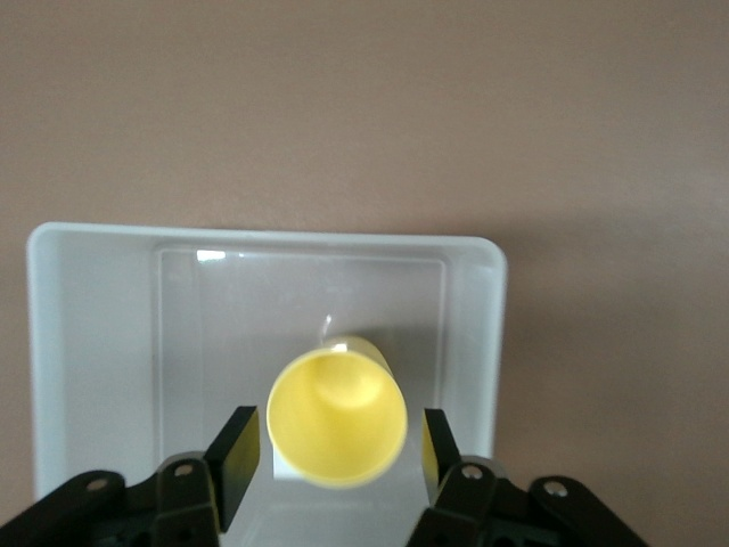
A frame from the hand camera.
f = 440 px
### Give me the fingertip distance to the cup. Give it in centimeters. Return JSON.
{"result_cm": 15.6}

